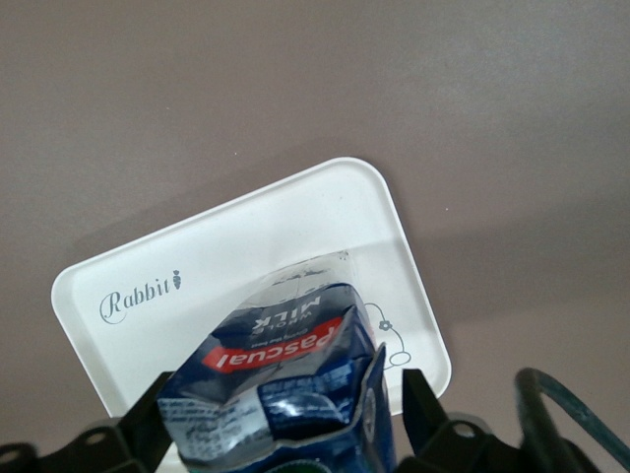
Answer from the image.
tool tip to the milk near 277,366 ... 44 mm
